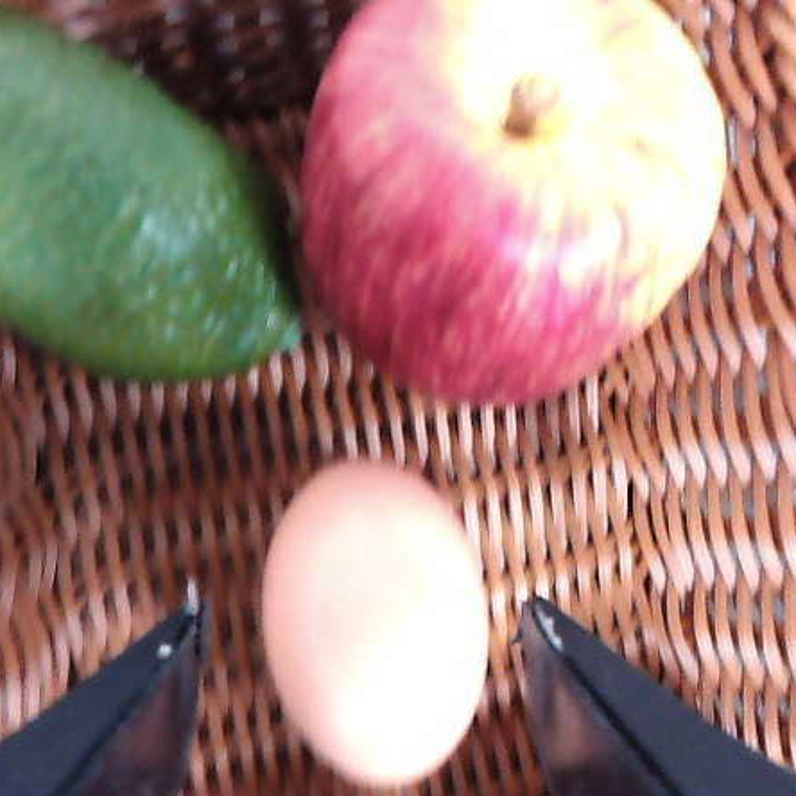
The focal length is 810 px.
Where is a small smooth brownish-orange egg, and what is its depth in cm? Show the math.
Location: (375, 622)
Edge pixels: (374, 463), (374, 784)
Span in pixels = 784 - 463 = 321 px
Physical span ≈ 5.9 cm
Distance = focal length × physical span / span in pixels = 810 × 5.9 / 321 = 14.9 cm
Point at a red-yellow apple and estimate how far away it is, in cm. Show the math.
Location: (515, 162)
Edge pixels: (303, 200), (718, 200)
Span in pixels = 718 - 303 = 415 px
Physical span ≈ 6.5 cm
Distance = focal length × physical span / span in pixels = 810 × 6.5 / 415 = 12.7 cm
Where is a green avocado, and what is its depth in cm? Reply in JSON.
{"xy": [36, 178], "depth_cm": 12.6}
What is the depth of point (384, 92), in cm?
11.8
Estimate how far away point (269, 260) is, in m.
0.146
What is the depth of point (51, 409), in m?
0.176
